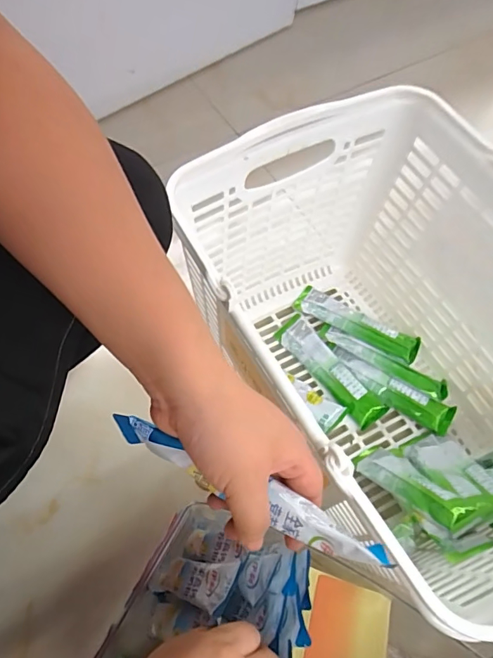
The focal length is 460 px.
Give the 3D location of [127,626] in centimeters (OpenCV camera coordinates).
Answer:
(-12.1, 30.2, 41.4)

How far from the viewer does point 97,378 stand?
1.717 feet

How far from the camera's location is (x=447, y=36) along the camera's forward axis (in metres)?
0.942

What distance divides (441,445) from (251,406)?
38.2 centimetres

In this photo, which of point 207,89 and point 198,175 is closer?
point 198,175

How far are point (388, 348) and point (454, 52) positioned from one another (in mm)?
623

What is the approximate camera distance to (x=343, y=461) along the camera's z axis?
0.313 meters

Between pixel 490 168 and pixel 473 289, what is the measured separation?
120 mm

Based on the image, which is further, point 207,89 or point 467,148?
point 207,89

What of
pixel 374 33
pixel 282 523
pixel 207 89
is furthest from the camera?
pixel 374 33

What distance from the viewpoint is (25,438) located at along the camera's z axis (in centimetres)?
32.6

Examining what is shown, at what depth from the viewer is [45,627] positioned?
0.416 meters

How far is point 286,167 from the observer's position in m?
0.502

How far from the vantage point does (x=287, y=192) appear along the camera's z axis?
20.98 inches

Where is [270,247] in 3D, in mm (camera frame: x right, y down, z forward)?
(22, -93, 588)

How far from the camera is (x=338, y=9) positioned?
3.131 feet

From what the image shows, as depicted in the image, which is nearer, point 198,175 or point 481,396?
point 198,175

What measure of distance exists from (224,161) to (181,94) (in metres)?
0.455

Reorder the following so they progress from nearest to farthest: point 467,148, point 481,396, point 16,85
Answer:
point 16,85, point 467,148, point 481,396

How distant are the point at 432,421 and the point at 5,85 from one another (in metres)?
0.537

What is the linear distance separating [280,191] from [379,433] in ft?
0.989

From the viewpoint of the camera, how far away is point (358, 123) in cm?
51.2

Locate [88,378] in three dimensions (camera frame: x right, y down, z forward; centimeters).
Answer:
(-19.2, 6.3, 52.2)
